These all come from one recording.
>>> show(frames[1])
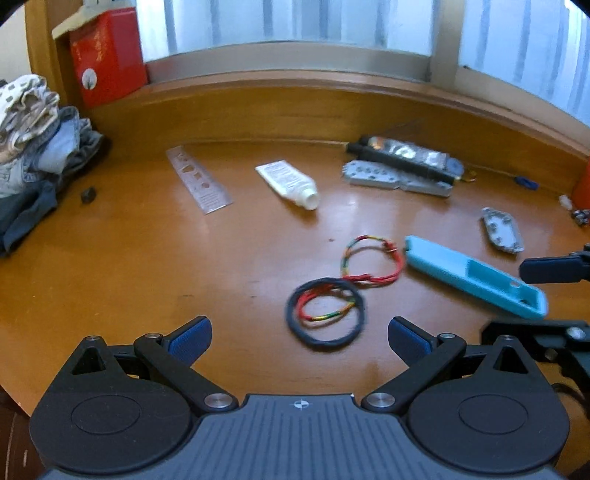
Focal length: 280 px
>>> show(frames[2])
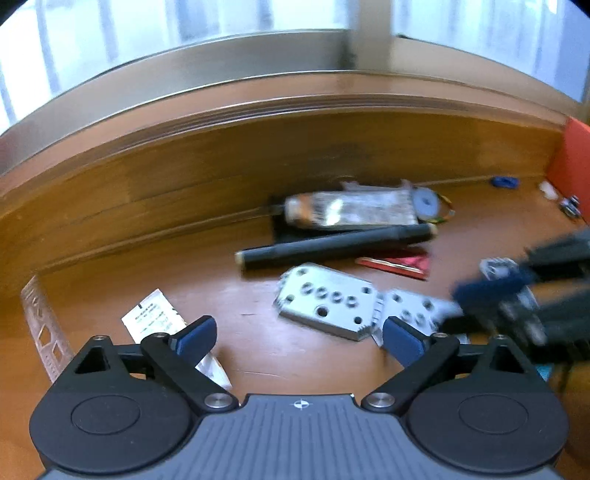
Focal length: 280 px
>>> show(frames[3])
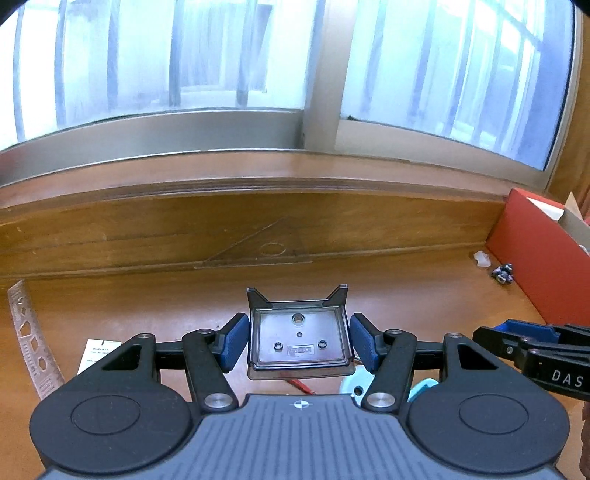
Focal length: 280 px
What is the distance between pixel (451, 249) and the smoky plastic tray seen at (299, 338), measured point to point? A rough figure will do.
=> The distance separating pixel (451, 249) and the smoky plastic tray seen at (299, 338) is roughly 35 cm.
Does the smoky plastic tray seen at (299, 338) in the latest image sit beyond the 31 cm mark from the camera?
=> no
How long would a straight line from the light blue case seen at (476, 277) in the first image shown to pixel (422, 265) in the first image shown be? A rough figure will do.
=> The distance of the light blue case seen at (476, 277) in the first image shown from pixel (422, 265) in the first image shown is about 6 cm.
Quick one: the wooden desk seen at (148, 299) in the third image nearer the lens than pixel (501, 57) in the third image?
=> yes
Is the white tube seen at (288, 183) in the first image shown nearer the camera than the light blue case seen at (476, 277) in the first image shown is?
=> no
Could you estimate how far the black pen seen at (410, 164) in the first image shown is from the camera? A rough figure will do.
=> From the lens, the black pen seen at (410, 164) in the first image shown is about 31 cm away.
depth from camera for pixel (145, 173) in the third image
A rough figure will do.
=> The depth of pixel (145, 173) in the third image is 26 cm.
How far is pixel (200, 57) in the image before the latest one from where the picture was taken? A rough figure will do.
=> By my estimate, pixel (200, 57) in the image before the latest one is 24 cm from the camera.
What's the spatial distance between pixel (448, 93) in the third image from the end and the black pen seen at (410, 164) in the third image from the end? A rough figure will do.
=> The distance separating pixel (448, 93) in the third image from the end and the black pen seen at (410, 164) in the third image from the end is roughly 18 cm.
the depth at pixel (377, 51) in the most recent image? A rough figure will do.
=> The distance from the camera to pixel (377, 51) in the most recent image is 41 cm.
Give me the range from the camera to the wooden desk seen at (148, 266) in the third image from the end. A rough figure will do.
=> Seen from the camera, the wooden desk seen at (148, 266) in the third image from the end lies at a depth of 23 cm.
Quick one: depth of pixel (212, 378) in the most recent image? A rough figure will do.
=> The z-distance from the camera to pixel (212, 378) in the most recent image is 7 cm.
